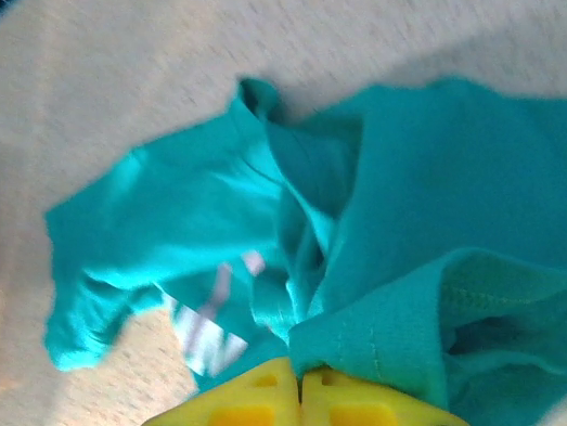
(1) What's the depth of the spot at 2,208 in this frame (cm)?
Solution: 47.3cm
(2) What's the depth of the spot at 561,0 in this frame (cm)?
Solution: 19.4cm
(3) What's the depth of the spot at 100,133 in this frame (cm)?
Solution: 39.0cm
